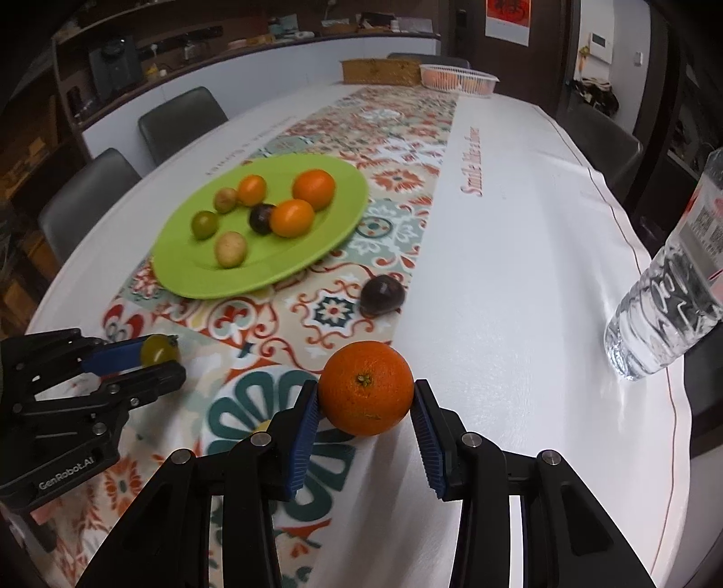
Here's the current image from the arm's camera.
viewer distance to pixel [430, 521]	0.11 m
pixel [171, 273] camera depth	0.19 m
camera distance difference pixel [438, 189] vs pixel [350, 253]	0.05 m
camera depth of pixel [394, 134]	0.37 m
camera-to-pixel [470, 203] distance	0.25 m
